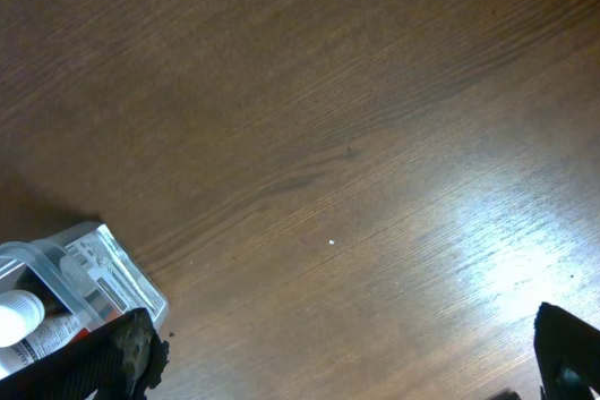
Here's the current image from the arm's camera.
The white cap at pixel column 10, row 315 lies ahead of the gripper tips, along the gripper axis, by 9.8 cm.
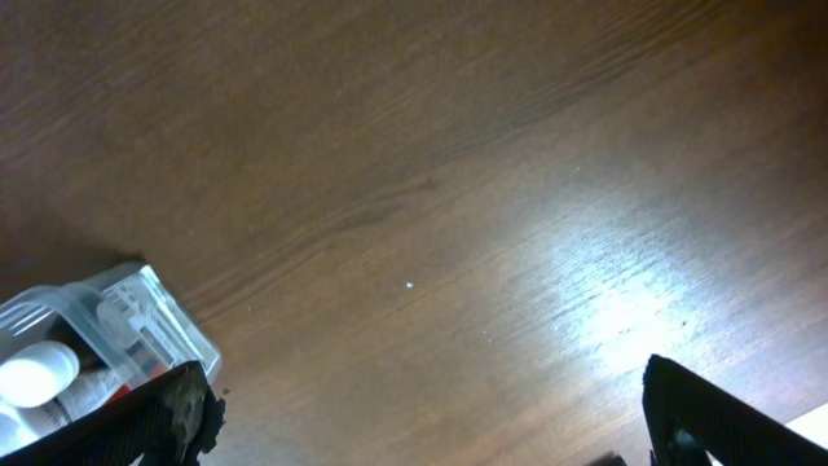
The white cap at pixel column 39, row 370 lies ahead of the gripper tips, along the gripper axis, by 9.6 cm.
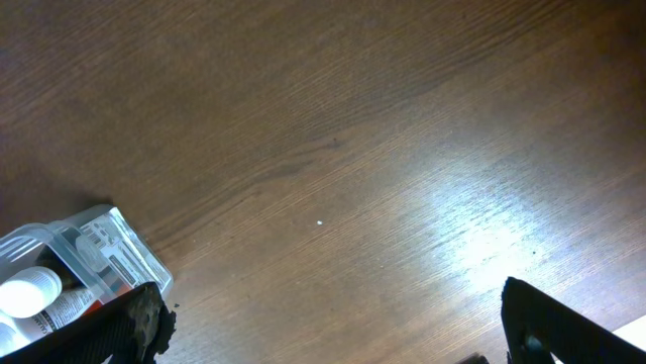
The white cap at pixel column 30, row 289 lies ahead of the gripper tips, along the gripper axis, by 9.6 cm.
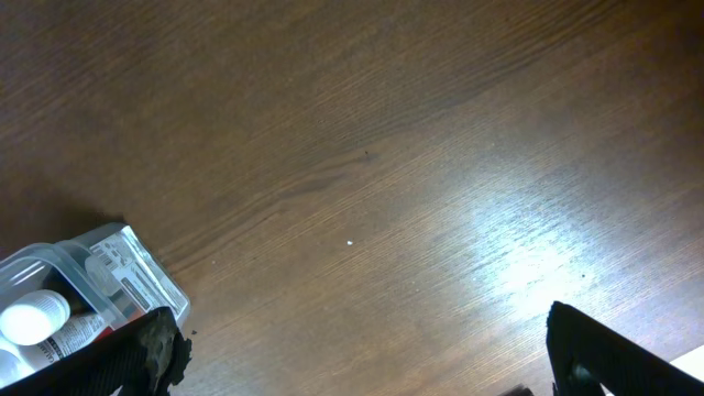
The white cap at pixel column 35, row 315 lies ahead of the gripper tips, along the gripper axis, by 9.7 cm.
